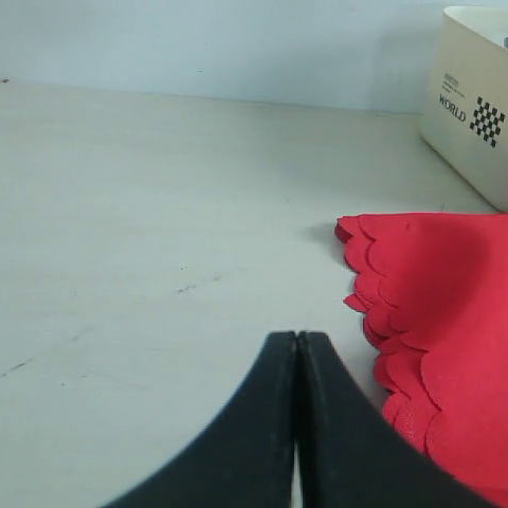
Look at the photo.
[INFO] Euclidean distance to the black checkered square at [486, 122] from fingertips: 45 centimetres.
